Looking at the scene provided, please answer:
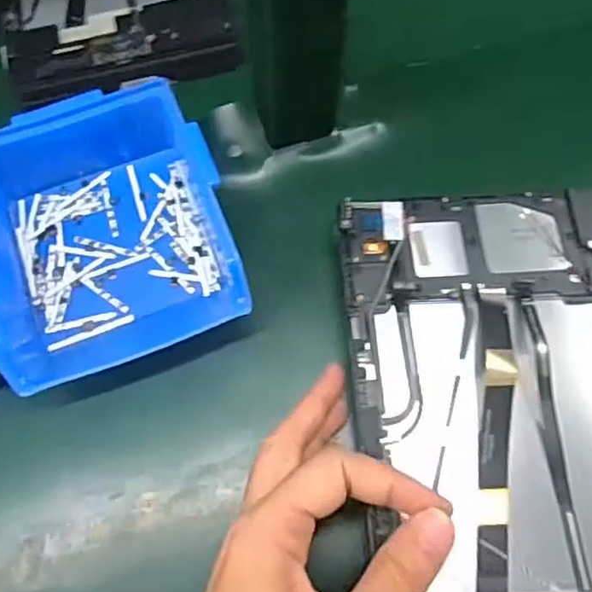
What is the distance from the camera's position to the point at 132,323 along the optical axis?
353 mm

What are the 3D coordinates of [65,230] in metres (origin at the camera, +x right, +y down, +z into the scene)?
(-0.137, -0.039, 0.367)

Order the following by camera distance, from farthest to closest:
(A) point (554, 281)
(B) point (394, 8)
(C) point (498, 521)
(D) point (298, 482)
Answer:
(B) point (394, 8)
(A) point (554, 281)
(C) point (498, 521)
(D) point (298, 482)

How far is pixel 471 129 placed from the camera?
549 millimetres

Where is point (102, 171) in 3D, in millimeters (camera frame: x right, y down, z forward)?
(-119, -77, 380)

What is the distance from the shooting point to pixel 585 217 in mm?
350

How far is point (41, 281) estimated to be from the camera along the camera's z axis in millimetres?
357

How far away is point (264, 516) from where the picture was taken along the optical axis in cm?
25.0

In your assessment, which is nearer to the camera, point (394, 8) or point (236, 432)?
point (236, 432)

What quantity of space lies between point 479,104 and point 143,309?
35.3 centimetres

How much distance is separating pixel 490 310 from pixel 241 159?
167 mm

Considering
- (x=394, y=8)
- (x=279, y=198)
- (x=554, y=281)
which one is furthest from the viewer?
(x=394, y=8)

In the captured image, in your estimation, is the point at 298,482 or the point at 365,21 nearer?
the point at 298,482

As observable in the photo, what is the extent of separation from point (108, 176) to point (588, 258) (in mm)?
276

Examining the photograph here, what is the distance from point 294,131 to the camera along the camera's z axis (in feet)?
1.278

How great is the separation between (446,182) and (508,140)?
62 millimetres

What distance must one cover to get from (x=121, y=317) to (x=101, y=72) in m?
0.158

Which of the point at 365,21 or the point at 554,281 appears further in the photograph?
the point at 365,21

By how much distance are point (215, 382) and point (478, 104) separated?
35.0 centimetres

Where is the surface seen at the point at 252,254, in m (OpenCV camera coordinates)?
(-0.026, -0.025, 0.376)

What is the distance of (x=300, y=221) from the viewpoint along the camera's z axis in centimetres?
38.4

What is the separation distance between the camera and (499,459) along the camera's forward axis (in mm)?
310

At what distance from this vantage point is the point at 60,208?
14.58 inches
